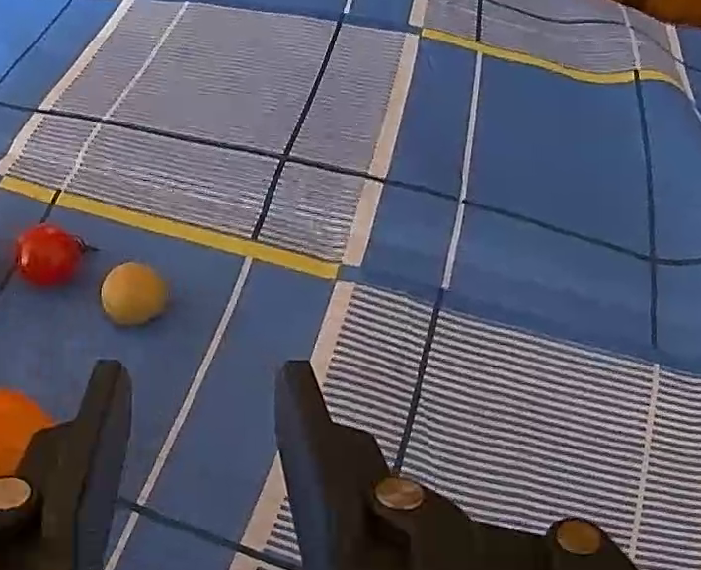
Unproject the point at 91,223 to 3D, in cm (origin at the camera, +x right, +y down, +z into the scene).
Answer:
(-11.0, -2.5, 24.1)

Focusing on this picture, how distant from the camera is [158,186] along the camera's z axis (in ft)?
0.83

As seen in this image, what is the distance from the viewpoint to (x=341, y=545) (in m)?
0.08

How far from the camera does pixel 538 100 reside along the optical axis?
0.29 metres

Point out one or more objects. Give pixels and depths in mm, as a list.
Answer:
- blue checked cloth (511, 159): 269 mm

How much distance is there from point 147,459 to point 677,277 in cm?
22.6

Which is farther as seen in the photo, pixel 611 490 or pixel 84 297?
pixel 84 297

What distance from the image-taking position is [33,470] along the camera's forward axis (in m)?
0.08

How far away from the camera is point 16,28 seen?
1.011 feet

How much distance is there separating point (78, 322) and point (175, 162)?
0.281 ft

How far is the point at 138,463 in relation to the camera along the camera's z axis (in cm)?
19.3

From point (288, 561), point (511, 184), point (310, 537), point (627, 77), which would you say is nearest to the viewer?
point (310, 537)

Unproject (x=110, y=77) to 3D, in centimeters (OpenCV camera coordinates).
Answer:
(-12.4, -10.9, 28.7)

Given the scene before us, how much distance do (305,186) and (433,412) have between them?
0.11 metres

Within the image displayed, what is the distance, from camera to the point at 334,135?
0.889 ft

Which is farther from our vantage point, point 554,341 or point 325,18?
point 325,18

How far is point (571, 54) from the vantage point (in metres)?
0.31

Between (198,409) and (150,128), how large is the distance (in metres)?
0.14
